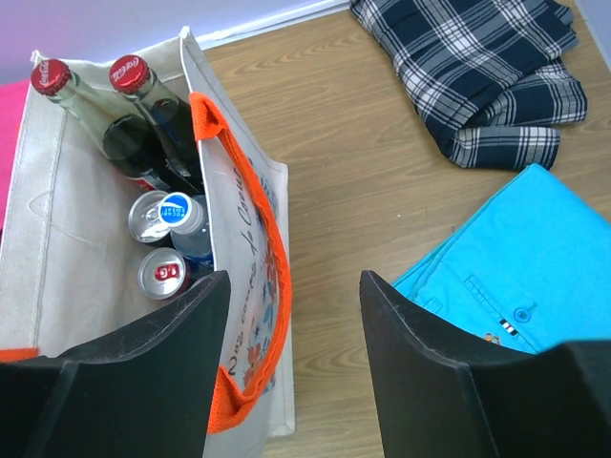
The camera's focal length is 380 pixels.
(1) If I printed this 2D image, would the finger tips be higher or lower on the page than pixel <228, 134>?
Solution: lower
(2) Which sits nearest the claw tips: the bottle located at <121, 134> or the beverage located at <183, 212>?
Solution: beverage
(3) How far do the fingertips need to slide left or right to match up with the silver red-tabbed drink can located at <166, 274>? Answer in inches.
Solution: left by 5.2
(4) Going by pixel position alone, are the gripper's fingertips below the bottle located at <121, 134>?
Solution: yes
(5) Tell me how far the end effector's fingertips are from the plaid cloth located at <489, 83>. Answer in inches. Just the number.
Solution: 17.0
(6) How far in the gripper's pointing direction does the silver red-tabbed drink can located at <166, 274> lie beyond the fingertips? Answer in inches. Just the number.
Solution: 4.9
